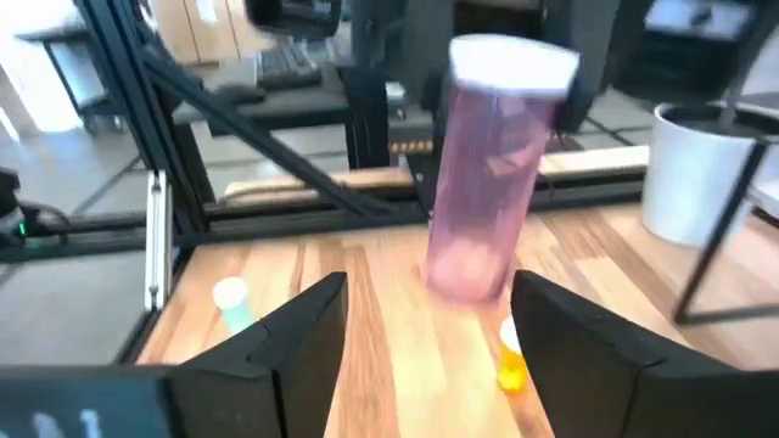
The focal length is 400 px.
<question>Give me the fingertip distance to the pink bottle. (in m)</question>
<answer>0.059 m.</answer>
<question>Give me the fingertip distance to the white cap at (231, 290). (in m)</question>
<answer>0.284 m.</answer>
